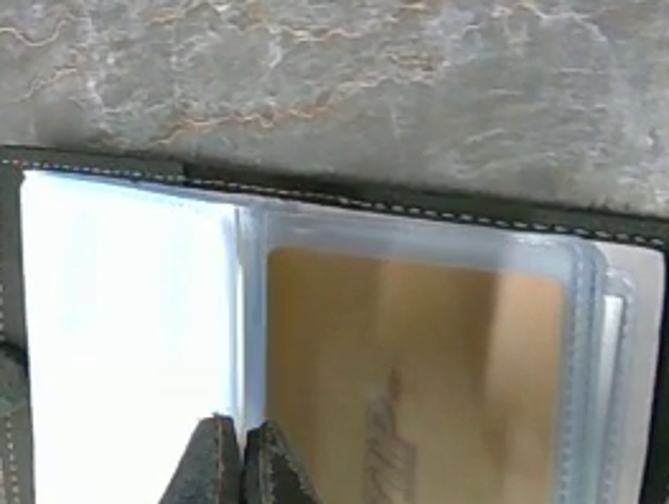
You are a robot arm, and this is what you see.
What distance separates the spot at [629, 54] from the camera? 141 millimeters
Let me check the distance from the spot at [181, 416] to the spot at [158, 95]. 65 millimeters
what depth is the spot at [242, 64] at 187 millimeters
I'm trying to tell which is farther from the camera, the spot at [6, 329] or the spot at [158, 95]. The spot at [6, 329]
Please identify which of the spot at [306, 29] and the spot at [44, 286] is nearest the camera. The spot at [306, 29]
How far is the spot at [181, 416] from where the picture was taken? 190 millimeters
